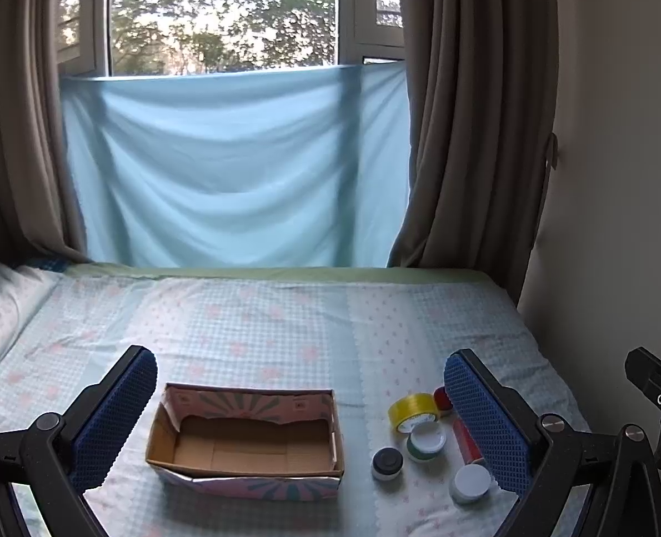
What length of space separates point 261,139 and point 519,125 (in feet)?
2.782

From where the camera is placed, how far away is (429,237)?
1059mm

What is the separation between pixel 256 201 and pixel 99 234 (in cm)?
72.9

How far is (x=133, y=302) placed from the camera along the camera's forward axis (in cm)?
89.2

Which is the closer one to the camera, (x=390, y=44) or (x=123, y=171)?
(x=390, y=44)

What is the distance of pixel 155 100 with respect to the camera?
967 mm

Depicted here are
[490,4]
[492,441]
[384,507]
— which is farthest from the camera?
[490,4]

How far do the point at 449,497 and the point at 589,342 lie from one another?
0.623 meters

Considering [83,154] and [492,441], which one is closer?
[492,441]

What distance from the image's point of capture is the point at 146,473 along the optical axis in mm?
484

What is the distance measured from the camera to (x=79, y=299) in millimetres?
870

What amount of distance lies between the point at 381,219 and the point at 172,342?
0.837 metres

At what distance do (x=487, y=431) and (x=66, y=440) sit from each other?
0.115 metres

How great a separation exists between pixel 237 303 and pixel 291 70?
74.9 cm

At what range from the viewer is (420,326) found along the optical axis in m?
0.871

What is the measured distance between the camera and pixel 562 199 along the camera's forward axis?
880 mm

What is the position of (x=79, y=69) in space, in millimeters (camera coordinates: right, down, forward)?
(-923, -739, 853)

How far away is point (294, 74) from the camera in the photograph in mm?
974

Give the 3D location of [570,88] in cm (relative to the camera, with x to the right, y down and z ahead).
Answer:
(74.9, -52.9, 74.6)

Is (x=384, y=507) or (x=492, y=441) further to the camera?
(x=384, y=507)

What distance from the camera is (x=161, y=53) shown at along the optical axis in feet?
2.988

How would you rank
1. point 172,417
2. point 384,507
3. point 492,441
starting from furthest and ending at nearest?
point 172,417 → point 384,507 → point 492,441

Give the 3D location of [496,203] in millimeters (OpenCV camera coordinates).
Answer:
(554, -208, 1030)
